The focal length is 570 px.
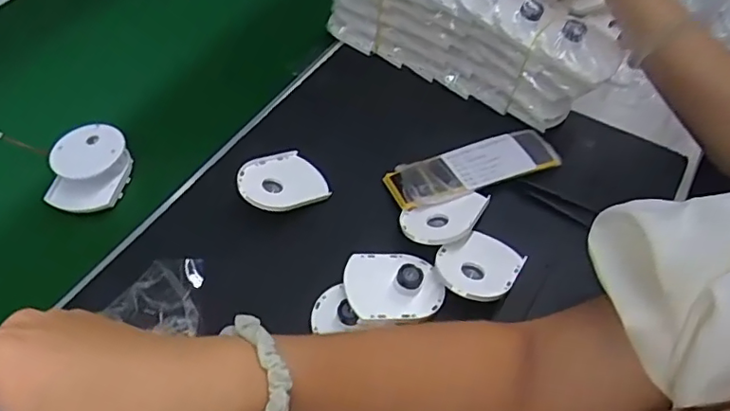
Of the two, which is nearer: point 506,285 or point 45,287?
point 506,285

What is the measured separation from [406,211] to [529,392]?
193 mm

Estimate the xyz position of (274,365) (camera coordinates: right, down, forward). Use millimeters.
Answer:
(-38, 66, 239)

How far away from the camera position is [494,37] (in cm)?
51.2

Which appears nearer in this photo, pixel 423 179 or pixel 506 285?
pixel 506 285

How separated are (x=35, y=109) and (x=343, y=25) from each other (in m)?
0.85

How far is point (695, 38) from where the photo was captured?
1.535ft

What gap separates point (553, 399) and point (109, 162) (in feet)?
1.34

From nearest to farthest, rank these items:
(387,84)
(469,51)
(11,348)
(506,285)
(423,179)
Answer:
(11,348)
(506,285)
(423,179)
(469,51)
(387,84)

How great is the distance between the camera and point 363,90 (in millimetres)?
617

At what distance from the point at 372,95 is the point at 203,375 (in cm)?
43.7

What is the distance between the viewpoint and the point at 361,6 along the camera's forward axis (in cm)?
59.0

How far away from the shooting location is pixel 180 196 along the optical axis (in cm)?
50.7

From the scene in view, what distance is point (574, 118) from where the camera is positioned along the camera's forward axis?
558 millimetres

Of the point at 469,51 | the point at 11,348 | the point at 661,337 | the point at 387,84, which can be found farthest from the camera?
the point at 387,84

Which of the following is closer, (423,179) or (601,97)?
(423,179)

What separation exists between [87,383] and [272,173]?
0.31 meters

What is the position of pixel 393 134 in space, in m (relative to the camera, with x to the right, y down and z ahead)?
(0.032, -0.079, 0.639)

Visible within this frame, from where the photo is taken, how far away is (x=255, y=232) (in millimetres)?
528

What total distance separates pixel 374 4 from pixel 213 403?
1.489 ft

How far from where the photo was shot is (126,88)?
1.23 meters

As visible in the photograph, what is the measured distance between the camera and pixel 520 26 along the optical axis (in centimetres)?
50.3

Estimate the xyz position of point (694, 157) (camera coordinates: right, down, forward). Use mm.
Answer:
(291, -42, 508)
